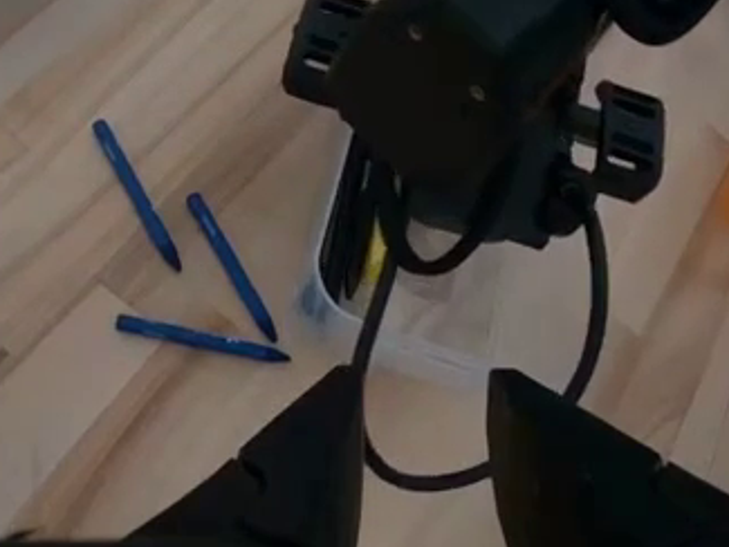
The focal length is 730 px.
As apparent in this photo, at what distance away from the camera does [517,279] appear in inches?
17.58

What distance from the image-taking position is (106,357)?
1.143 feet

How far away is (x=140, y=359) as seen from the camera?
354mm

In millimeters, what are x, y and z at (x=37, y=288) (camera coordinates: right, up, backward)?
(-156, -7, -346)

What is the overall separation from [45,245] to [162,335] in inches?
2.80

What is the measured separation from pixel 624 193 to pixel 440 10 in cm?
17.9

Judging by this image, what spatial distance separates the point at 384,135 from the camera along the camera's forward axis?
0.234 metres

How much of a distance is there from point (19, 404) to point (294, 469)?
0.301m

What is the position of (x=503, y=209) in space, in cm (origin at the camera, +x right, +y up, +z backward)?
(5.5, 2.5, -28.9)

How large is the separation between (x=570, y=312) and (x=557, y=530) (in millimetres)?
393

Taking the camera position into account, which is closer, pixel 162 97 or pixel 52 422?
pixel 52 422

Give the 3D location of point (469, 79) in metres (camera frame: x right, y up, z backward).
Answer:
(0.029, 0.054, -0.201)

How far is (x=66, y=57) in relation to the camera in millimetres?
383

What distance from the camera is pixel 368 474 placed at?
38.0 centimetres

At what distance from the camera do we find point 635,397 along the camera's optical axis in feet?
1.488

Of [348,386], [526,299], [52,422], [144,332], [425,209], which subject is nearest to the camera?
[348,386]

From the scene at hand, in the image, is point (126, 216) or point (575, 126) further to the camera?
point (126, 216)

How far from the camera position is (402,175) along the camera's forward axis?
0.243m

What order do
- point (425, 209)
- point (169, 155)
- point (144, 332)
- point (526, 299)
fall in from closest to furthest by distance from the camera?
point (425, 209) < point (144, 332) < point (169, 155) < point (526, 299)

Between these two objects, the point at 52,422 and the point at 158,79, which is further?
the point at 158,79

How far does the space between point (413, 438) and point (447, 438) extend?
0.81 inches

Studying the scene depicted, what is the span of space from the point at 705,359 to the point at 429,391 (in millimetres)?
206

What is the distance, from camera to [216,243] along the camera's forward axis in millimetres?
380
